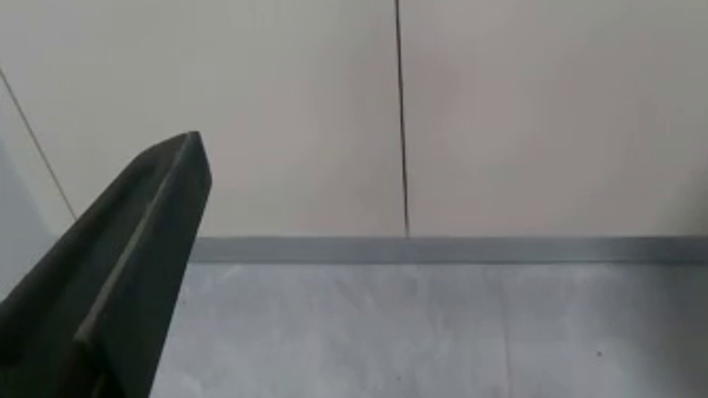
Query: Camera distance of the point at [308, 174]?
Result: 80.2 cm.
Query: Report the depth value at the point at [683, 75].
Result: 65.9 cm.
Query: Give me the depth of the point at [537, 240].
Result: 93.9 cm.
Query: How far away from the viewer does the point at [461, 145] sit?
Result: 75.1 cm.
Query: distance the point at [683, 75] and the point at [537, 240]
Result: 34.3 cm.
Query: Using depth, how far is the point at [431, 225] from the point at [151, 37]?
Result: 38.8 cm.
